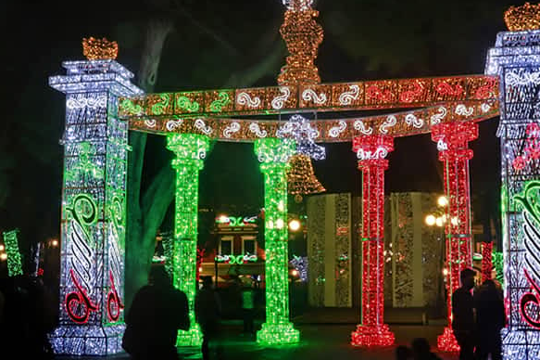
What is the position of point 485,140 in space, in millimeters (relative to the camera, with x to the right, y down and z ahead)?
(7019, -1280, 22666)

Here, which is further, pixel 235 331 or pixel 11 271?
pixel 11 271

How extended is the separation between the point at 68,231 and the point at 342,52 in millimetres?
9410

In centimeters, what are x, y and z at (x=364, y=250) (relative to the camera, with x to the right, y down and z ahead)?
(191, 143, 1410)

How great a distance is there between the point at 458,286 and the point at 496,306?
4910 mm

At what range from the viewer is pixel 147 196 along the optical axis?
1734cm

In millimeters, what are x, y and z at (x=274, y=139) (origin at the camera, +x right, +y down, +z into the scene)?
(99, -846, 14781)

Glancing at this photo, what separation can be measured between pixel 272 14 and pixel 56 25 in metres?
5.29

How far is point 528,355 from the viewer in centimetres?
1019

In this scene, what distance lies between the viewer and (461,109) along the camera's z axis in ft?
42.6

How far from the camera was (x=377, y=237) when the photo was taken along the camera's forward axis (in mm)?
13931

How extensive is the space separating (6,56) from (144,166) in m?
4.55

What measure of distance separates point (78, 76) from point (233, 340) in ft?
22.6

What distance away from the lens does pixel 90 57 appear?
12.4m

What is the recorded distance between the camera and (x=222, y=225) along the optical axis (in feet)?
149

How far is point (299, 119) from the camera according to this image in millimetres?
12446

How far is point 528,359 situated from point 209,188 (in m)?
14.4

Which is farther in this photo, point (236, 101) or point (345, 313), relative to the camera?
point (345, 313)

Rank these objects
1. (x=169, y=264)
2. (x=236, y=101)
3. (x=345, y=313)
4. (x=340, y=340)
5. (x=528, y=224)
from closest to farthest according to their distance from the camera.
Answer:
(x=528, y=224)
(x=236, y=101)
(x=340, y=340)
(x=345, y=313)
(x=169, y=264)

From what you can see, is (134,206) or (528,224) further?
(134,206)

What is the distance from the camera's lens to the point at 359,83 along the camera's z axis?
12.0 metres

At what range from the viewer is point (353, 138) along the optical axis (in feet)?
47.9

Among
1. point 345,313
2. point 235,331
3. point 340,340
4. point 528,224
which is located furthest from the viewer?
point 345,313
